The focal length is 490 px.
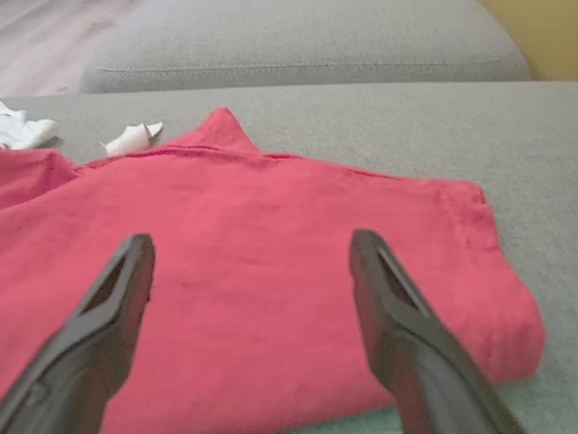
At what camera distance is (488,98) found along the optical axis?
0.363 m

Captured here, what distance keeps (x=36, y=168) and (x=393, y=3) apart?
52.8cm

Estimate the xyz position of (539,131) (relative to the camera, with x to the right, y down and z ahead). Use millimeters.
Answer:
(153, -53, 311)

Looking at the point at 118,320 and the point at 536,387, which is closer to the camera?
the point at 118,320

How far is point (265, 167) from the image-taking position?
9.41 inches

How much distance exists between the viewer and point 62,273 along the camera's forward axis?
0.185 metres

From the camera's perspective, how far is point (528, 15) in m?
0.649

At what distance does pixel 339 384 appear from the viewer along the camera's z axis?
15.6 centimetres

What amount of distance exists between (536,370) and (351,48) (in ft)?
1.486

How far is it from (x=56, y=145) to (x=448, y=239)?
23.9 cm

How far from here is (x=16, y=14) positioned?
209.8 centimetres

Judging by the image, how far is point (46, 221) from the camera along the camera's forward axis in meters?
0.203

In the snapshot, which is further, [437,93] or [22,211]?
[437,93]

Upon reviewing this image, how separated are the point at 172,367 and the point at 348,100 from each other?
0.835ft

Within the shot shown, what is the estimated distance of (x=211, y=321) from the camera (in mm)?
174

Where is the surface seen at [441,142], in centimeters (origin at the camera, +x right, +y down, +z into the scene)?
(9.0, -4.5, 29.7)

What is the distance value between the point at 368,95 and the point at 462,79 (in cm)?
22.5

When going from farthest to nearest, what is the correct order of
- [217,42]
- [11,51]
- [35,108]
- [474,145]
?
[11,51] > [217,42] > [35,108] > [474,145]

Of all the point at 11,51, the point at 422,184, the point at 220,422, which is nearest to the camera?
the point at 220,422

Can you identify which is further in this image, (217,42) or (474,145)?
(217,42)

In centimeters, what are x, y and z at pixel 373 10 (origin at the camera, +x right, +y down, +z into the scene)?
(10.3, -25.5, 60.5)

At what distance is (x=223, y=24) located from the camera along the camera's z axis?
1.949 feet
